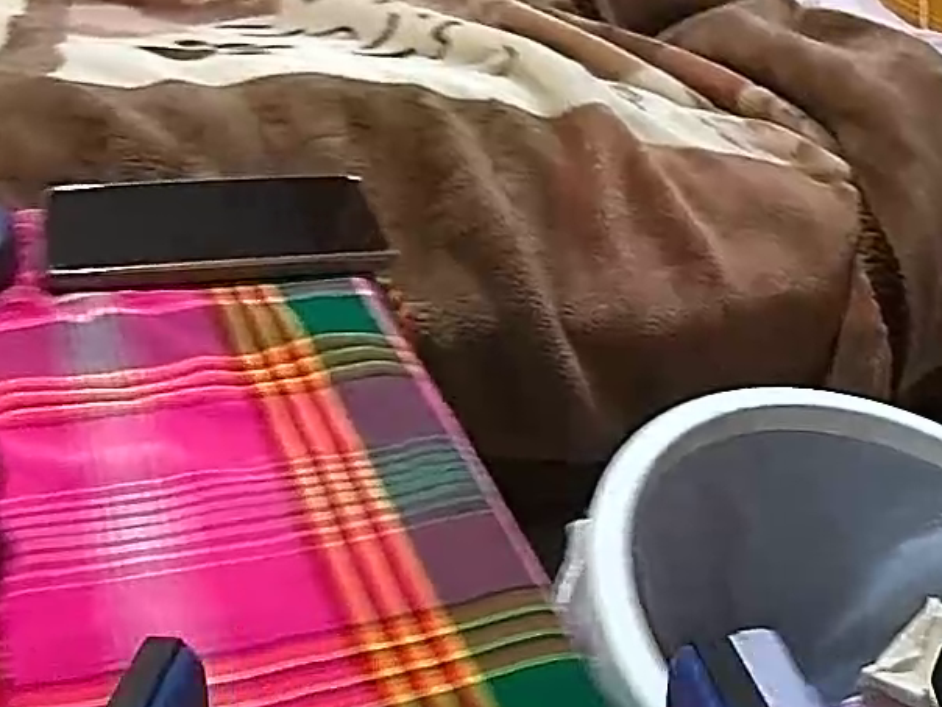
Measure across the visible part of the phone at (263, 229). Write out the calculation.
True size ≈ 15.1 cm
Endpoints: (48, 239), (380, 225)
Size in pixels = √((380 - 48)² + (239 - 225)²) = 332 px
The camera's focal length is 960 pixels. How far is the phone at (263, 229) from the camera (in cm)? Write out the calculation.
Depth = focal length × true size / size in pixels = 960 × 15.1 / 332 = 43.7 cm
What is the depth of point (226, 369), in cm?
35.2
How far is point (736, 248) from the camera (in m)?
0.741
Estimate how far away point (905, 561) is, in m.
0.393
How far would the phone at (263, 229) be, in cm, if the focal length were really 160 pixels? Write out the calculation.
Depth = focal length × true size / size in pixels = 160 × 15.1 / 332 = 7.3 cm
